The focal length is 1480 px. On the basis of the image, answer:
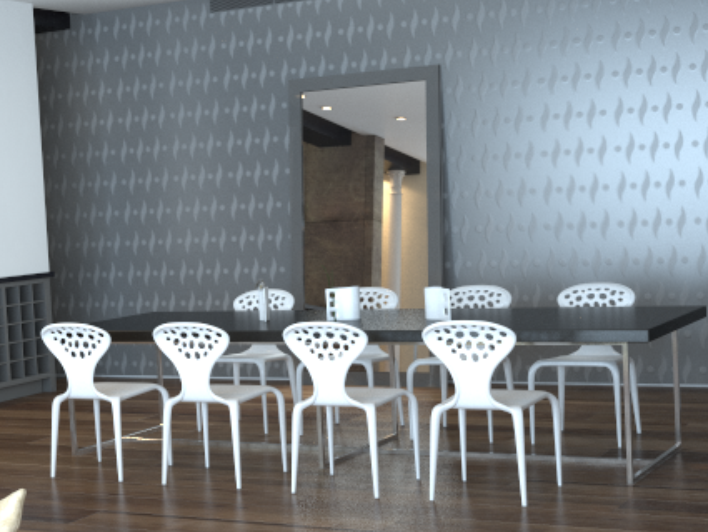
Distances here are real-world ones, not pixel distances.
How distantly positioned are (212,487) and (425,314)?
1.51 meters

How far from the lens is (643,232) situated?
10249 millimetres

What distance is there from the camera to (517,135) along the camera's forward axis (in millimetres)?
10566

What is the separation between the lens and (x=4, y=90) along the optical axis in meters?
10.8

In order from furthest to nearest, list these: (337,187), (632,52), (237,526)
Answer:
(337,187) > (632,52) > (237,526)

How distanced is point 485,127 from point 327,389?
13.5ft

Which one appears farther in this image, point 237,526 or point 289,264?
point 289,264

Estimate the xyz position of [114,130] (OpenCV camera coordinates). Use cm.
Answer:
(-196, -111, 1196)

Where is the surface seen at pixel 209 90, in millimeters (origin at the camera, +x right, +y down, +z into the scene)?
(-1136, -1372, 11567)

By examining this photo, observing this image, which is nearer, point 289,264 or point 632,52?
point 632,52

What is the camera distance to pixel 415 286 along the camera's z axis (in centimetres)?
1079

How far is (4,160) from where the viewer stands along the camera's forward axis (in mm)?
10774

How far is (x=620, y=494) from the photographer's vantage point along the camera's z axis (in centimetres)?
683

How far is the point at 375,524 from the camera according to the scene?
251 inches

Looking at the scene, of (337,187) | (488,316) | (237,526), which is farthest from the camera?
(337,187)

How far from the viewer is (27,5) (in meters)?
11.1

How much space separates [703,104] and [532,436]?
3.00 metres

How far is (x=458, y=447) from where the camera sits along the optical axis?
26.8ft

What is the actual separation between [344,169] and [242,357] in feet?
8.20

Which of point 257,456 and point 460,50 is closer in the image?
point 257,456

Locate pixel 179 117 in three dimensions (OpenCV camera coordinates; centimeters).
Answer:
(-139, -118, 1169)

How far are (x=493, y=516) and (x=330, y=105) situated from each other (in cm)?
522

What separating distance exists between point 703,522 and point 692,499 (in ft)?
1.49
